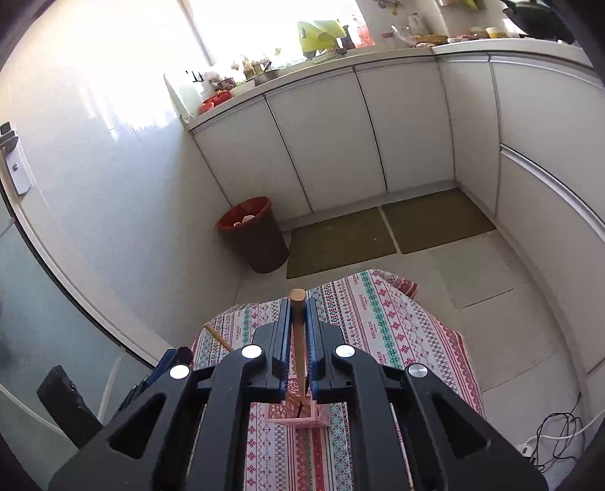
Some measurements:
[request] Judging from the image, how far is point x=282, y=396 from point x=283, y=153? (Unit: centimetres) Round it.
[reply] 106 cm
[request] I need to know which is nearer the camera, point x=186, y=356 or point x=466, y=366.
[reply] Point x=186, y=356
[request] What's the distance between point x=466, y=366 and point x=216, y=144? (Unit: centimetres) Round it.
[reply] 121 cm
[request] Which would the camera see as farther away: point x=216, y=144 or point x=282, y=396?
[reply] Point x=216, y=144
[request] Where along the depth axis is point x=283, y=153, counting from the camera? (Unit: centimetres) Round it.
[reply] 101 cm
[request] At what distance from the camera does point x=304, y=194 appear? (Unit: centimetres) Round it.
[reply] 114 cm
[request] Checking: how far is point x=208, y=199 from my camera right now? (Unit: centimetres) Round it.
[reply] 101 cm
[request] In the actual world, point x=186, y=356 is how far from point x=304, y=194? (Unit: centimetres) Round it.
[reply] 103 cm
